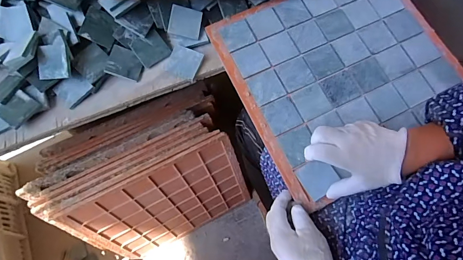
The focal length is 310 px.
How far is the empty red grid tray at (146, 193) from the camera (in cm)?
70.9
